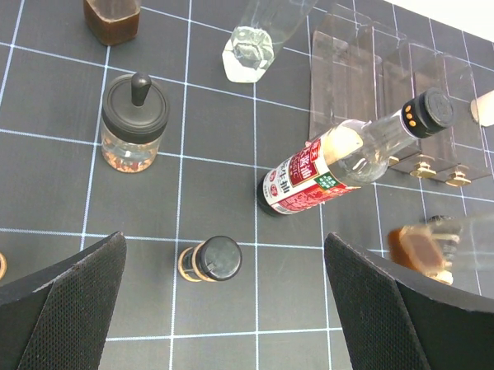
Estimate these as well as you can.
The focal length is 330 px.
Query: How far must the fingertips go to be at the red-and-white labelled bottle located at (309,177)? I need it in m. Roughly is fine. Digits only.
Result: 0.20
